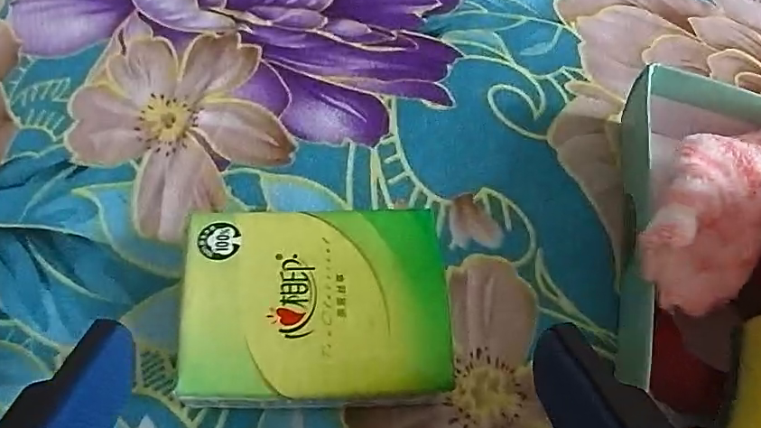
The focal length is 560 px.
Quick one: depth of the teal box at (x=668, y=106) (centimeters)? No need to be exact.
Maybe 16 centimeters.
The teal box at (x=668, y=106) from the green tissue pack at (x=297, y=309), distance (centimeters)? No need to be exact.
approx 14 centimeters
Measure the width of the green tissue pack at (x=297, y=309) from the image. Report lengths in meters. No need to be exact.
Close to 0.06 meters.
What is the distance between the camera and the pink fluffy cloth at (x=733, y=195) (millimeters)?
The pink fluffy cloth at (x=733, y=195) sits about 110 millimeters away.
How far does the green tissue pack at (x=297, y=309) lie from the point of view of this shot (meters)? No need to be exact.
That's 0.12 meters.
